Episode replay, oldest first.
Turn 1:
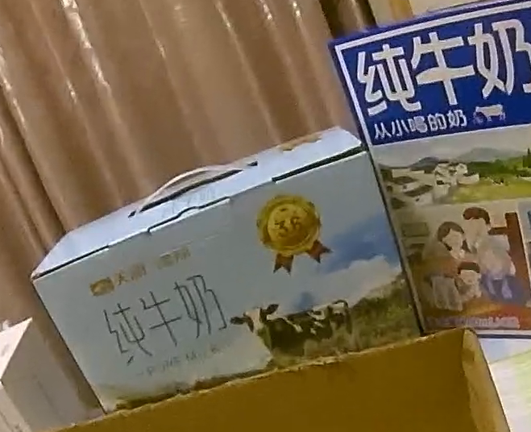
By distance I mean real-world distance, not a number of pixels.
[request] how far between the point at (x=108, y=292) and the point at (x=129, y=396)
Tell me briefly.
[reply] roughly 0.093m
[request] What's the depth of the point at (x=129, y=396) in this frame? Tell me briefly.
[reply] About 0.472m from the camera.
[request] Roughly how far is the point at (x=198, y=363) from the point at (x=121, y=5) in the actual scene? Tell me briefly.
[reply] Looks like 1.087m.
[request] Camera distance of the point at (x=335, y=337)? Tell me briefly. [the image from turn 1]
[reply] 0.466m or so.
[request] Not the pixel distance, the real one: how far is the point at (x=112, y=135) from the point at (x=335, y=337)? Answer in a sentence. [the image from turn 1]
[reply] I'd say 1.049m.
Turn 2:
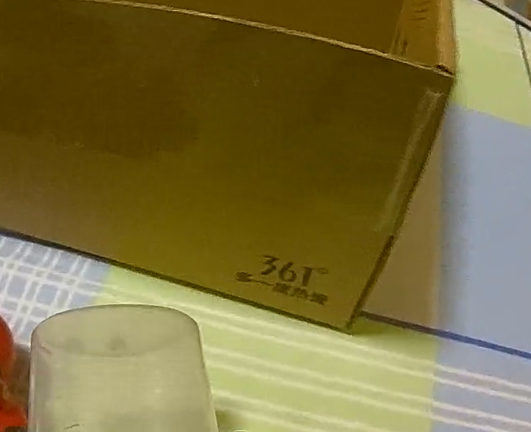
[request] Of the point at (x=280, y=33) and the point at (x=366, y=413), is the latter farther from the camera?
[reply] yep
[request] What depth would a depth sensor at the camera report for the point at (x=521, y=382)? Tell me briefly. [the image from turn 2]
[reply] Estimated at 0.238m.
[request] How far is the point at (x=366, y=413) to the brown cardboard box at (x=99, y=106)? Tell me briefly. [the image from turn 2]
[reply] Somewhere around 0.149m.
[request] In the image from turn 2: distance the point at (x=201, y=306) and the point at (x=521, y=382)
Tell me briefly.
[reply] Somewhere around 0.147m.
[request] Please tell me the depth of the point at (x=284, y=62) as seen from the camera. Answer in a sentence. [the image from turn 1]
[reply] It's roughly 1.316m from the lens.
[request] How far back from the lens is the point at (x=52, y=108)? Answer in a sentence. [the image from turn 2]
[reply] The depth is 0.183m.
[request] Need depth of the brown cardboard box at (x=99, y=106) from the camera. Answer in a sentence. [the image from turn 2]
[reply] That's 0.178m.
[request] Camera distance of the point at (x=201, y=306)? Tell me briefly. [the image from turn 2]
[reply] About 0.240m.
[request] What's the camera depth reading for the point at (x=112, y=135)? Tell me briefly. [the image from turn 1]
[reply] Estimated at 1.387m.
